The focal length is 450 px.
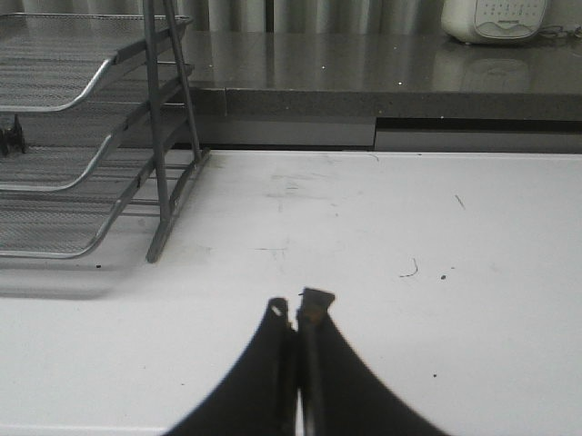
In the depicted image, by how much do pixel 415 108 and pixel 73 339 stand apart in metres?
0.520

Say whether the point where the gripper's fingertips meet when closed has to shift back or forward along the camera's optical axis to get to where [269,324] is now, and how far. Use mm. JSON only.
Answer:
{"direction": "back", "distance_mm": 20}

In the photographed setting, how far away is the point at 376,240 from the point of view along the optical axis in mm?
472

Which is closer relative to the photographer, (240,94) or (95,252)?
(95,252)

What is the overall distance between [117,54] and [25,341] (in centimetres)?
23.8

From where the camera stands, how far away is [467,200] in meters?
0.554

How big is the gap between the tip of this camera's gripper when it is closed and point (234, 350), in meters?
0.238

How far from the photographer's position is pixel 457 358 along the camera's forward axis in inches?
13.01

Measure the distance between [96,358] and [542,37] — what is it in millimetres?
1183

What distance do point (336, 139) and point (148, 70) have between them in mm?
332

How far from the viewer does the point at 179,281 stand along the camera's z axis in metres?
0.409

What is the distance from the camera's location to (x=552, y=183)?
598mm

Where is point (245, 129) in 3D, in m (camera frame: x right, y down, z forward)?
(-0.064, -0.119, 0.679)

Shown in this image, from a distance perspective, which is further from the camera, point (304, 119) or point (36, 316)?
point (304, 119)

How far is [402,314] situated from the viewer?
1.220ft

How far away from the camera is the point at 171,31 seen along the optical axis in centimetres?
49.4

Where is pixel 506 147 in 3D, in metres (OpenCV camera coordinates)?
(0.331, -0.091, 0.683)

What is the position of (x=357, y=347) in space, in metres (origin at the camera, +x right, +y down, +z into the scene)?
(0.053, 0.106, 0.340)

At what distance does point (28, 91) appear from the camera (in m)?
0.385

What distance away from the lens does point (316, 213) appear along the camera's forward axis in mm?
523

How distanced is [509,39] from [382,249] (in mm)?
763

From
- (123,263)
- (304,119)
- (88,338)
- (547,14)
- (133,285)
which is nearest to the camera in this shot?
(88,338)

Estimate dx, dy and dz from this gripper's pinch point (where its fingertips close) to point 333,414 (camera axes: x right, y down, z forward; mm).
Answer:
(3, -2, -52)

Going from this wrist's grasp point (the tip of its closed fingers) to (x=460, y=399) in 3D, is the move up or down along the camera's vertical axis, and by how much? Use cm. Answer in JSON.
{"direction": "down", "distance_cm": 9.6}

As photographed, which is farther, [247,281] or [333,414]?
[247,281]

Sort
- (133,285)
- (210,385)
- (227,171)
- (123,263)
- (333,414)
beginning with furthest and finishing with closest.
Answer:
(227,171), (123,263), (133,285), (210,385), (333,414)

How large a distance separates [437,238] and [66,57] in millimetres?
462
